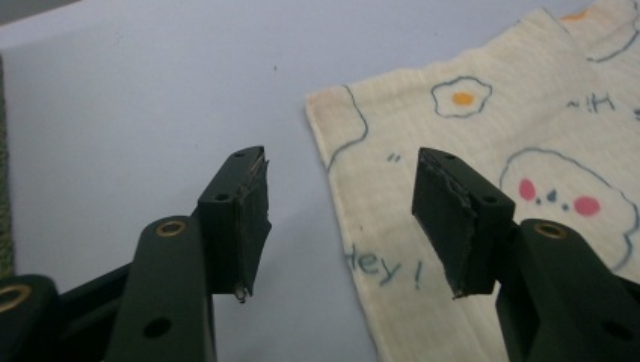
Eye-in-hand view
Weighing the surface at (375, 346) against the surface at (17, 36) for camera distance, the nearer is the surface at (375, 346).
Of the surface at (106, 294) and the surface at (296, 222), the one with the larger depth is the surface at (296, 222).
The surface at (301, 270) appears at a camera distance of 12 cm.
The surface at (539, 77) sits 16 cm from the camera.
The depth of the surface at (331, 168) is 14 cm.
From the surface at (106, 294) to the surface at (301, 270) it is 7 cm.
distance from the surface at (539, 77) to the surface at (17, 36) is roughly 30 cm
